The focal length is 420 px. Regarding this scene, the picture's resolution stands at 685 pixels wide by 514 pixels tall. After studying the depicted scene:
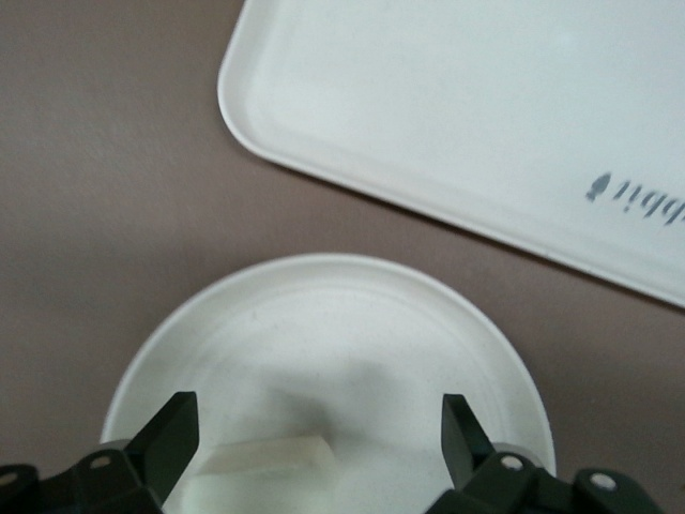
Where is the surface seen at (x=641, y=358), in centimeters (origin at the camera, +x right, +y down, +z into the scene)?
(14.9, 4.9, 20.7)

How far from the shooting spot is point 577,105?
8.00 inches

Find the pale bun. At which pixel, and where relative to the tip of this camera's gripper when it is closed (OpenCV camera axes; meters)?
(273, 462), offset (-0.021, 0.026, 0.017)

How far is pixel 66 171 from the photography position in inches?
8.01

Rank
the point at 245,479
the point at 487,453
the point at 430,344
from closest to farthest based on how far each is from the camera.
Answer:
the point at 487,453 < the point at 245,479 < the point at 430,344

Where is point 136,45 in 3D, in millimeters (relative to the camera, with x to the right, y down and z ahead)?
(-104, -108, 205)

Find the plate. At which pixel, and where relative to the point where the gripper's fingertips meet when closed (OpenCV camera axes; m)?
[343,321], offset (0.009, -0.034, 0.034)

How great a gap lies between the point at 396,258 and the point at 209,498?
0.135 m

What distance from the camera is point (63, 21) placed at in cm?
20.4

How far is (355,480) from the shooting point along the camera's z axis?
0.200 metres

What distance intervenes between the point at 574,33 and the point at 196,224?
20.9 centimetres

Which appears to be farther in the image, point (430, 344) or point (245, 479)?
point (430, 344)

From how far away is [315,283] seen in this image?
0.631ft

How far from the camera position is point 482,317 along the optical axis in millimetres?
190

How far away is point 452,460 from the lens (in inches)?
5.28

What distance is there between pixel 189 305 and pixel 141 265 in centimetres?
4.5

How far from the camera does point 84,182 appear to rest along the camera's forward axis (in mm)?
204

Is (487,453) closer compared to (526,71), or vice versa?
(487,453)
